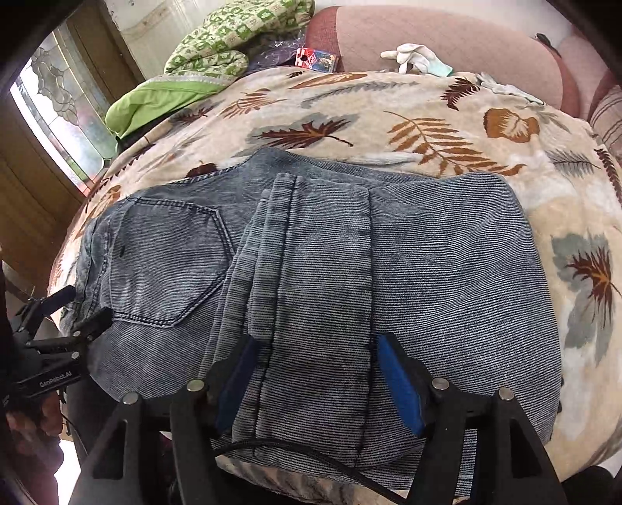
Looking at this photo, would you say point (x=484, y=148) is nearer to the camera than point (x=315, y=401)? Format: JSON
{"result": false}
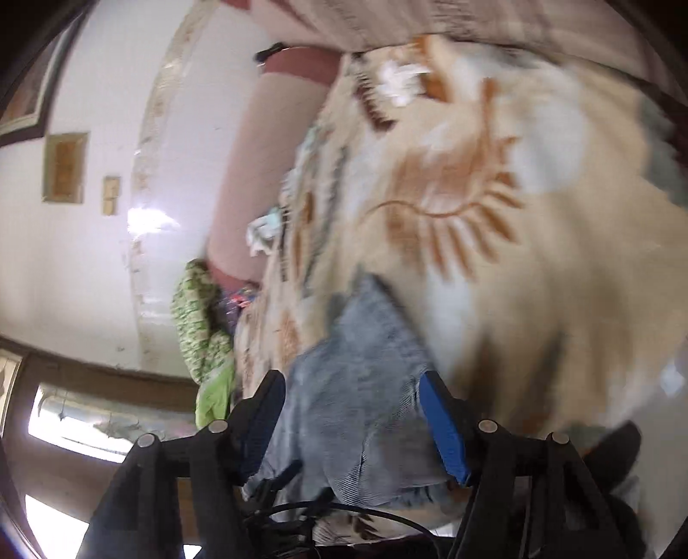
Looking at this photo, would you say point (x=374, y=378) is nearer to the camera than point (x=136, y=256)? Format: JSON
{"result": true}
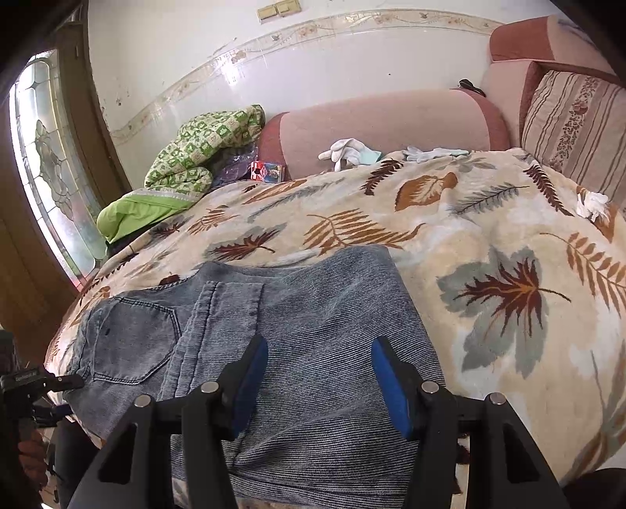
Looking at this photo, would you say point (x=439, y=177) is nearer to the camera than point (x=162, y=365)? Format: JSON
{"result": false}
